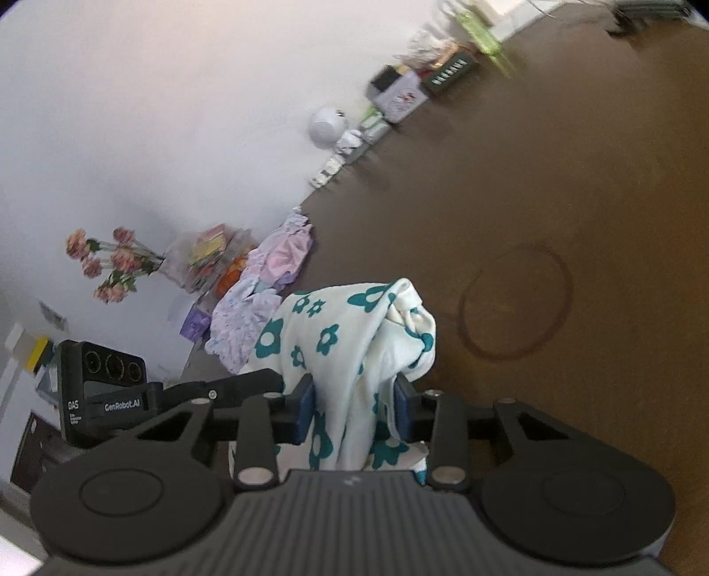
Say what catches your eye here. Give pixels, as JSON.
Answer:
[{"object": "dark ring stain", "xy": [514, 306]}]

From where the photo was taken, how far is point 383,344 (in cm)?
13.1

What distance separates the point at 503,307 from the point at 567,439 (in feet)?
0.39

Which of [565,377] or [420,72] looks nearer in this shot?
[565,377]

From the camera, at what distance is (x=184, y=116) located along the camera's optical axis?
26.48 inches

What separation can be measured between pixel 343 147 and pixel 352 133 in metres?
0.04

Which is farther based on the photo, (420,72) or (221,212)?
(221,212)

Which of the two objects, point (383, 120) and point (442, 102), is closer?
point (442, 102)

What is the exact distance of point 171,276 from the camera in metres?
0.99

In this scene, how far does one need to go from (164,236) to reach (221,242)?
0.32 metres

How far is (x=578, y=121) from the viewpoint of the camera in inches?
7.43

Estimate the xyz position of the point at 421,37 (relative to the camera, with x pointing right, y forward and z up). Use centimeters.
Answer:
(12.4, 47.3, 50.4)

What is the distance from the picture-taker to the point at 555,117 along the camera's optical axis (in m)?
0.21

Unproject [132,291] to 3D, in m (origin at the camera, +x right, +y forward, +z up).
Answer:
(-0.782, 0.962, 0.035)

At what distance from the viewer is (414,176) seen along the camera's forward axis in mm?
370

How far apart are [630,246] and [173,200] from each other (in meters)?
1.08

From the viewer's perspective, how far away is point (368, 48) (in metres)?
0.53

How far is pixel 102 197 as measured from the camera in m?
0.89
